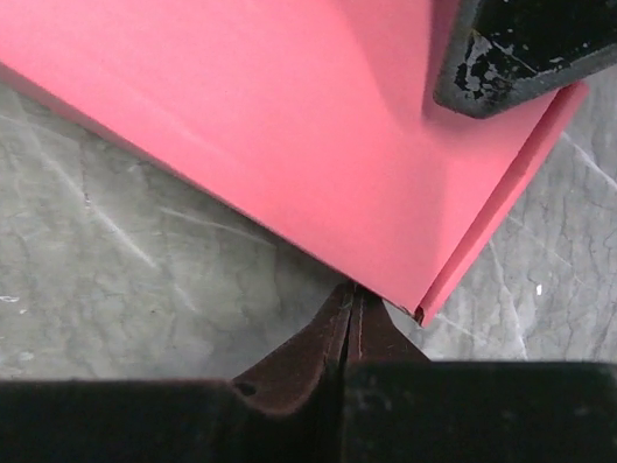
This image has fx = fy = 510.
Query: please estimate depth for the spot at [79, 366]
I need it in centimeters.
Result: ~13.5 centimeters
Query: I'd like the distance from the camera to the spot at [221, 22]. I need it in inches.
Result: ~3.9 inches
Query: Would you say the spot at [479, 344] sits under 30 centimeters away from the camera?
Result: yes
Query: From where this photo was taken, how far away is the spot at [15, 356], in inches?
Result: ~5.1 inches
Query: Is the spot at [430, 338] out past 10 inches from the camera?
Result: no
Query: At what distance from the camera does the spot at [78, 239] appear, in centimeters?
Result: ~12.7 centimeters
